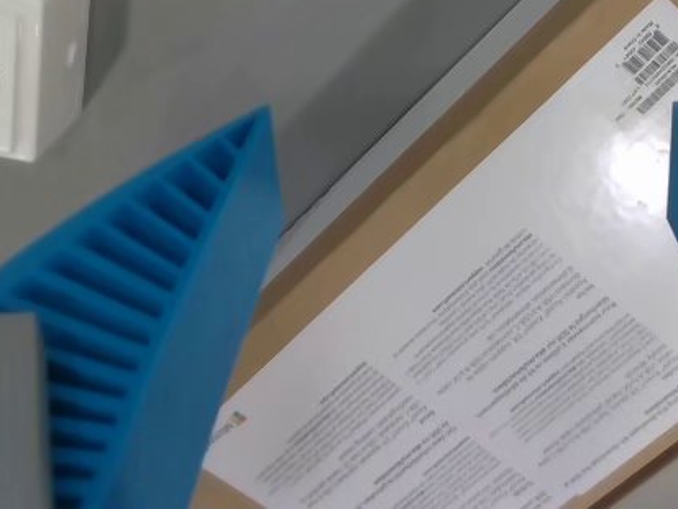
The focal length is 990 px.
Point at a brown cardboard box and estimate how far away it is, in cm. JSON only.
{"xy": [645, 0], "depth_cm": 30.2}
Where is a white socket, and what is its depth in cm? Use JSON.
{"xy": [5, 41], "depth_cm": 31.5}
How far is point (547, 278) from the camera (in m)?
0.344
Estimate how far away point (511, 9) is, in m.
0.366
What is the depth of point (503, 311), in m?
0.350
